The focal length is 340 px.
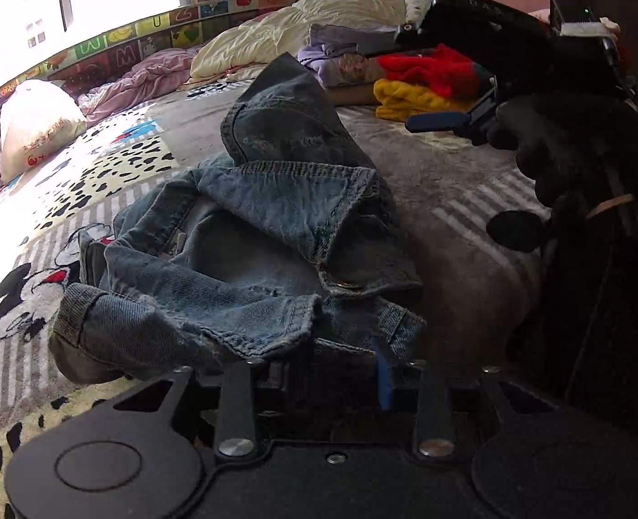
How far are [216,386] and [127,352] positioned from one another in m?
0.068

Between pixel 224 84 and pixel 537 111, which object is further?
pixel 224 84

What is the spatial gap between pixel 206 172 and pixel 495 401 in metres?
0.229

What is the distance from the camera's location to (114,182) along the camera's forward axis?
1.437 feet

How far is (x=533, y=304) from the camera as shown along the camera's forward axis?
211mm

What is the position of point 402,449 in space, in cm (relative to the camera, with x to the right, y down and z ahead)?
(1.6, 3.8, 5.9)

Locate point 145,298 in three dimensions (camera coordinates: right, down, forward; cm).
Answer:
(-9.4, 2.0, 16.5)

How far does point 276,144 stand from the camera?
0.223 meters

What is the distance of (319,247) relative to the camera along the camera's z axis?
0.559 ft

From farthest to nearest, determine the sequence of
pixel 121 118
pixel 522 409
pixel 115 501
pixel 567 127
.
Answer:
pixel 121 118 → pixel 567 127 → pixel 522 409 → pixel 115 501

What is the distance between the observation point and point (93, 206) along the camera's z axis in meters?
0.388

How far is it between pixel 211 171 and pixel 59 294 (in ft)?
0.649

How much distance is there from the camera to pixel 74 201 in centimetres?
42.2

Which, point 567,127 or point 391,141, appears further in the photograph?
point 391,141

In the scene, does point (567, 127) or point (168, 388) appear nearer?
point (168, 388)

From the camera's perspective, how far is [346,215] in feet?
0.587

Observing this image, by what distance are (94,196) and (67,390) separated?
0.341m

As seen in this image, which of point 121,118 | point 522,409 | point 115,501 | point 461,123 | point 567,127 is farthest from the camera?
point 121,118

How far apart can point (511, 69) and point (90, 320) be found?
0.274 m

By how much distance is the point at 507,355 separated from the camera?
0.188 meters

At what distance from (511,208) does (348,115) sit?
1.081 ft

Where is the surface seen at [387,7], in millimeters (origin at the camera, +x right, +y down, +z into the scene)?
(229, -899, 940)

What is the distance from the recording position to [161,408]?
7.0 cm
